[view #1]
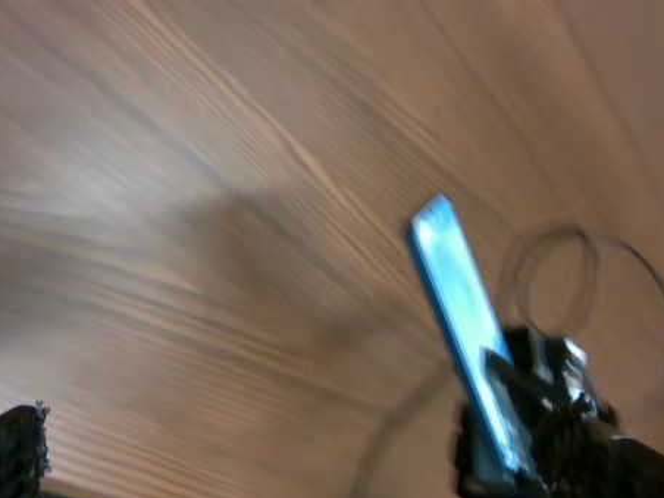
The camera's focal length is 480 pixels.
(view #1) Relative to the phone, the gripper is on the left.
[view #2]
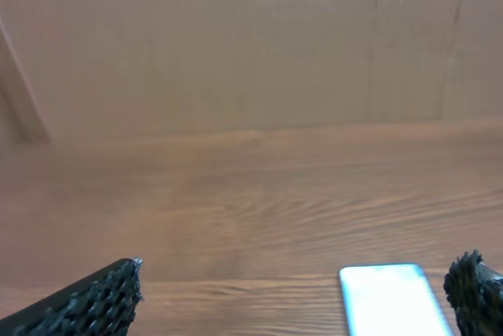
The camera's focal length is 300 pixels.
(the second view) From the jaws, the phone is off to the right as seen in the photo.
